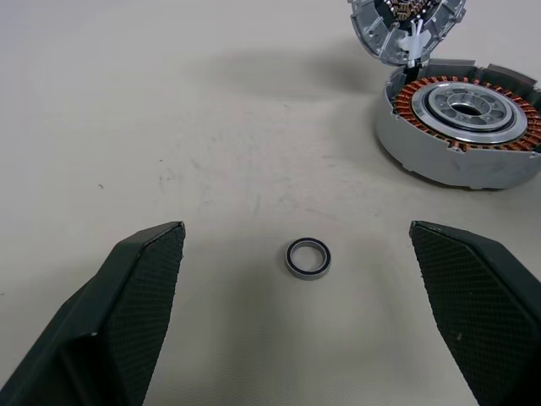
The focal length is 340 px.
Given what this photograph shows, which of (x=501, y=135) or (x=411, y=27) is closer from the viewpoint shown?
(x=501, y=135)

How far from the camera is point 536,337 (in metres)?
0.06

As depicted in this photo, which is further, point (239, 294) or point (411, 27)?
point (411, 27)

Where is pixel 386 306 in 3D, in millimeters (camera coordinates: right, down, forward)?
(42, 37, 121)

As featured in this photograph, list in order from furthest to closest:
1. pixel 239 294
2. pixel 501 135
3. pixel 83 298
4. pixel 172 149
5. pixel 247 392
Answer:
pixel 172 149, pixel 501 135, pixel 239 294, pixel 247 392, pixel 83 298

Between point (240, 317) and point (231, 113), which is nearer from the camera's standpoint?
point (240, 317)

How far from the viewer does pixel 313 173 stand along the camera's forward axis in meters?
0.17

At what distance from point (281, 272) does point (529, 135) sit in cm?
14.2

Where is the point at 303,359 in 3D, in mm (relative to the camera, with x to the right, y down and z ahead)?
(11, 53, 113)

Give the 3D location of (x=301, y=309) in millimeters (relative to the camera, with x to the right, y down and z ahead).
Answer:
(12, 40, 125)

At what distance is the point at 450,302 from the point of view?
8.1 cm

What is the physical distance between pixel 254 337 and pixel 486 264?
0.261ft

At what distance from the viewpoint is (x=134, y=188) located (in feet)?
0.55

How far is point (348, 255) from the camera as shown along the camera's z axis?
14.1 centimetres

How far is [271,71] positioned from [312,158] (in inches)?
3.95

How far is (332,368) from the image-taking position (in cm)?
11.0

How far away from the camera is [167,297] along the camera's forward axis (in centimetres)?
8.8

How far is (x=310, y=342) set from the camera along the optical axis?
117 millimetres

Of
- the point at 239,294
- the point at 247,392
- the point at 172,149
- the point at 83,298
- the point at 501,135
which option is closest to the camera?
the point at 83,298

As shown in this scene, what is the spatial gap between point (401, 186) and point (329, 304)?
0.255ft

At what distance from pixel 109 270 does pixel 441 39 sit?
8.79 inches

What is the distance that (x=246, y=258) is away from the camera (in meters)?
0.14

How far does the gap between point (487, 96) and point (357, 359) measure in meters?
0.17
